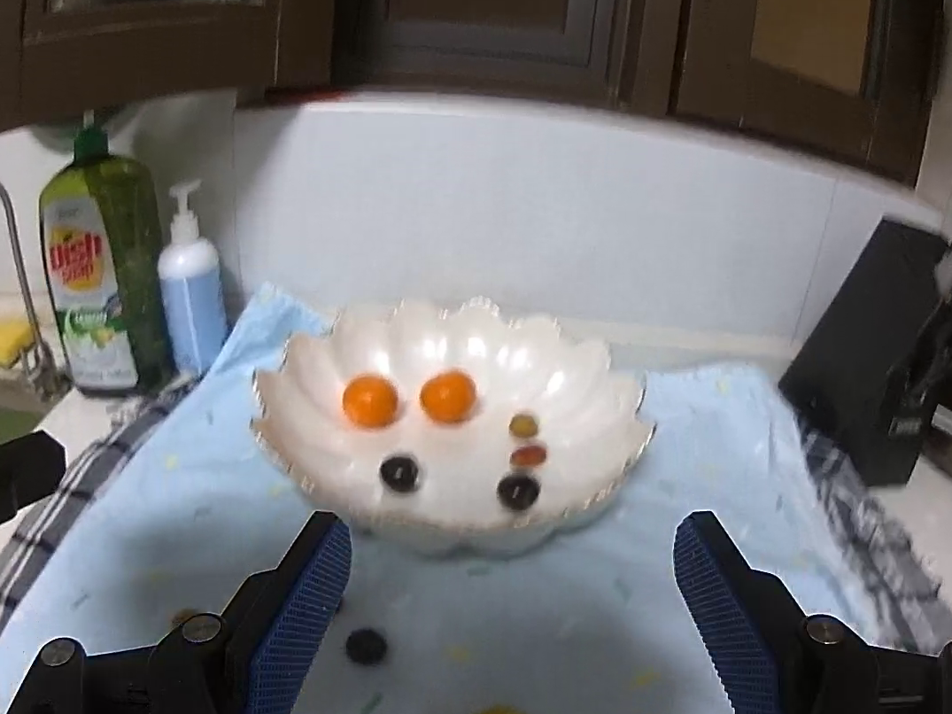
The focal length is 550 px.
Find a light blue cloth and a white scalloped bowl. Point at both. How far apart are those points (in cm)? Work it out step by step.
Light blue cloth: at (581, 635), depth ≈ 28.4 cm
White scalloped bowl: at (527, 368), depth ≈ 48.1 cm
Difference across the image ≈ 15.5 cm
Depth difference = 48.1 - 28.4 = 19.7 cm
Straight-line distance = √(difference across the image² + depth difference²) = √(15.5² + 19.7²) = 25.1 cm
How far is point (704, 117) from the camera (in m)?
0.497
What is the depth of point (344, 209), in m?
0.467
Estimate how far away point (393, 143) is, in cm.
44.0
